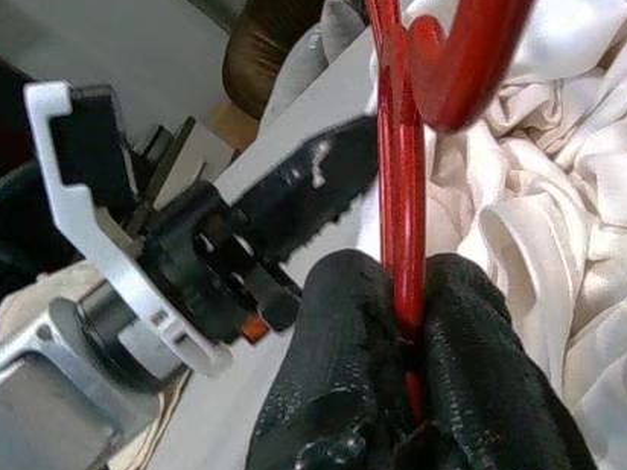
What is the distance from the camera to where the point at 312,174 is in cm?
22.1

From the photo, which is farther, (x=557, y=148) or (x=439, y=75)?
(x=557, y=148)

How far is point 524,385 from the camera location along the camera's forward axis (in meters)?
0.064

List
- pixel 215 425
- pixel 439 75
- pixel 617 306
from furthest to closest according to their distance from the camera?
pixel 215 425 → pixel 617 306 → pixel 439 75

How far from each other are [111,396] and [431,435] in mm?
196

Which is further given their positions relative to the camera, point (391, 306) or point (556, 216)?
point (556, 216)

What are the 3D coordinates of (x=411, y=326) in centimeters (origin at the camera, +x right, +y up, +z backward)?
(1.3, -1.2, -7.9)

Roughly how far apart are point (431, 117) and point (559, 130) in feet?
0.576

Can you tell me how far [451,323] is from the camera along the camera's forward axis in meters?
0.073

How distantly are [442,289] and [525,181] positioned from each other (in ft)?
0.468

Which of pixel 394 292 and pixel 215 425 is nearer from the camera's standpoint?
pixel 394 292

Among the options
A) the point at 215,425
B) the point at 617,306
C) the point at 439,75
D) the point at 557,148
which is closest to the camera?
the point at 439,75

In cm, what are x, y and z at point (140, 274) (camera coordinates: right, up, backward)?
(-6.1, -1.4, -22.4)

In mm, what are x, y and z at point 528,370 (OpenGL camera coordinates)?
(24, -15, -66)

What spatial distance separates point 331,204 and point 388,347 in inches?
6.18

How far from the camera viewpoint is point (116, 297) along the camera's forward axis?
0.239 metres

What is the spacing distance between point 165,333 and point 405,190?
6.21 inches

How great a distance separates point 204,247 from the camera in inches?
8.87

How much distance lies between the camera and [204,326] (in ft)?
0.756

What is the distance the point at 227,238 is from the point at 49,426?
0.093 metres

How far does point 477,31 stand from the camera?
5.5cm

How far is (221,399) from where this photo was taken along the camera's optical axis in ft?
1.516

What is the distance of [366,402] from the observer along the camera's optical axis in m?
0.061
